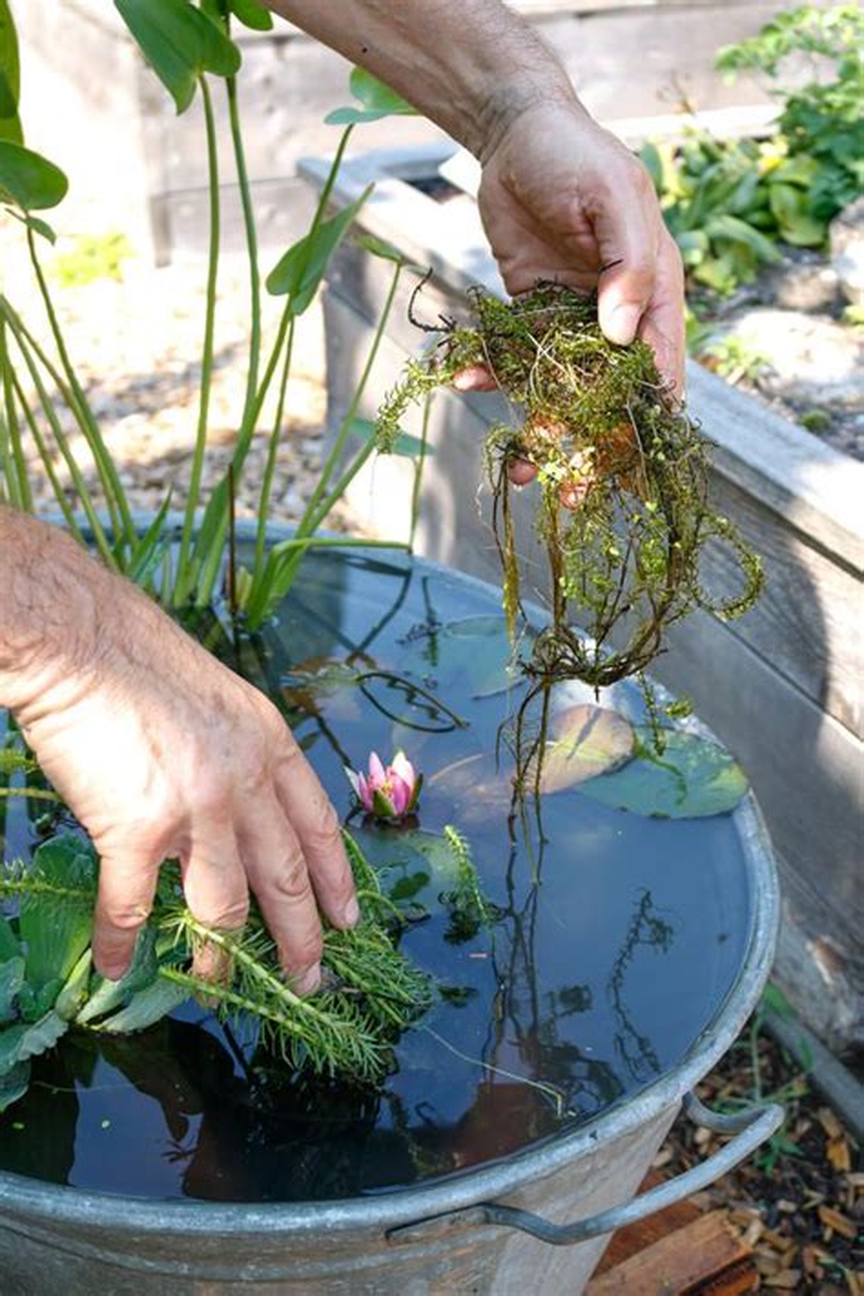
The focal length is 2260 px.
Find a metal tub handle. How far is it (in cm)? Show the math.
Position in the image: (637, 1207)
Endpoints: (392, 1240), (782, 1120)
Size in pixels = sqrt((782 - 392)**2 + (1240 - 1120)**2) = 408 px
Actual size ~ 15.3 cm
Distance from the camera = focal length * actual size / size in pixels = 2260 * 15.3 / 408 = 84.8 cm
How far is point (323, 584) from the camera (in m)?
1.237
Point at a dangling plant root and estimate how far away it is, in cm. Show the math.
Position in the image: (589, 483)
Endpoints: (480, 290), (662, 648)
Size in pixels = sqrt((662 - 480)**2 + (648 - 290)**2) = 402 px
Actual size ~ 16.5 cm
Distance from the camera = focal length * actual size / size in pixels = 2260 * 16.5 / 402 = 92.8 cm
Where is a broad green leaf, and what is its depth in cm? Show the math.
Position in the image: (673, 779)
Endpoints: (582, 784), (744, 777)
Size in pixels = sqrt((744 - 582)**2 + (784 - 777)**2) = 162 px
Actual size ~ 7.6 cm
Distance from the camera = focal length * actual size / size in pixels = 2260 * 7.6 / 162 = 106.0 cm
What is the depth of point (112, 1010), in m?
0.932
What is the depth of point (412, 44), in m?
1.092
